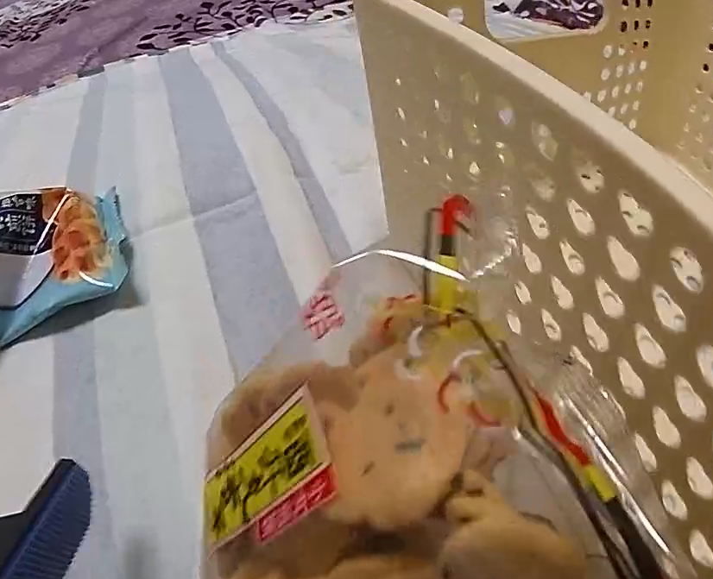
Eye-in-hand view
Work out how far the blue packet at (14, 264) is from the camera's viewpoint. In inches, please.
6.9 in

Depth of the cream basket at (701, 234) from the viewer? In inches, please.
2.2 in

I want the one farther from the camera, the spot at pixel (472, 143) or the cookie bag at (381, 493).
The spot at pixel (472, 143)

Compute the depth of the spot at pixel (249, 563) in camera coordinates. In inches, please.
3.2 in

